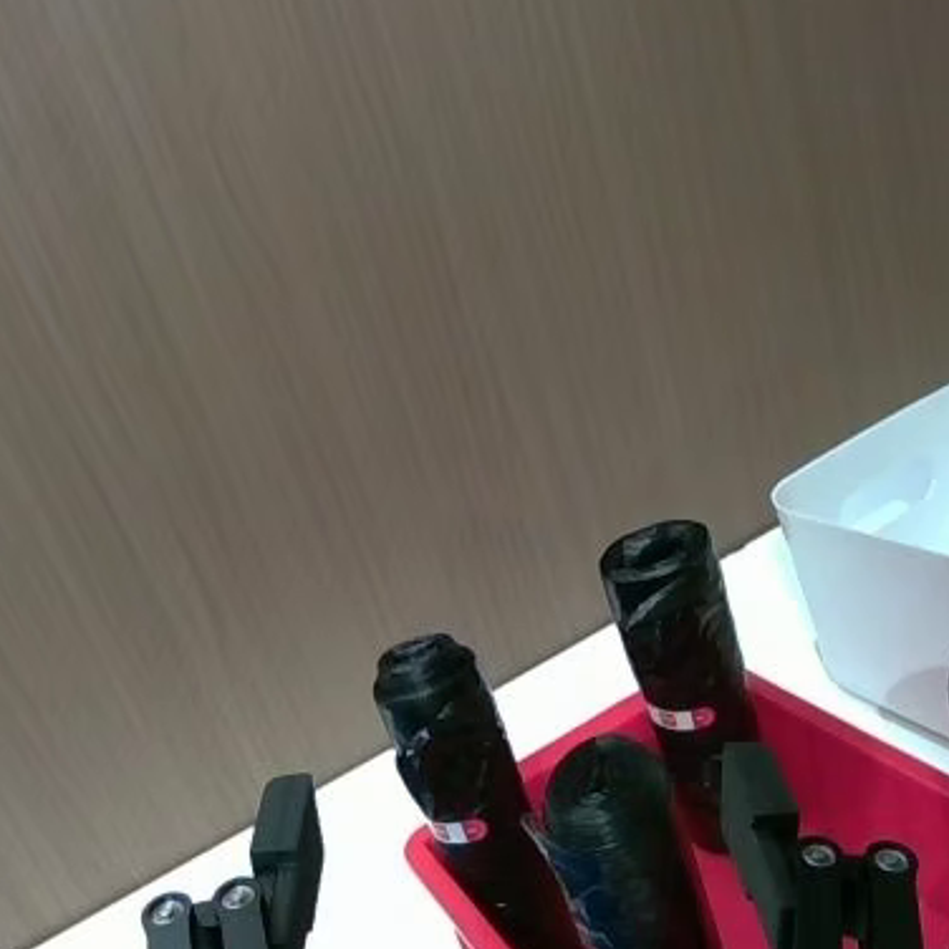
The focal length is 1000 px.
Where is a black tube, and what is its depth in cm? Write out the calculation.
Position in the image: (455, 758)
Endpoints: (433, 830), (526, 797)
Span in pixels = √((526 - 433)² + (830 - 797)²) = 99 px
Real span ≈ 3.8 cm
Depth = focal length · real span / span in pixels = 1000 · 3.8 / 99 = 38.4 cm
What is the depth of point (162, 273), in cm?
50.8
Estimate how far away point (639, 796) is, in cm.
26.8
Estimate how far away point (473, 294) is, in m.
0.590
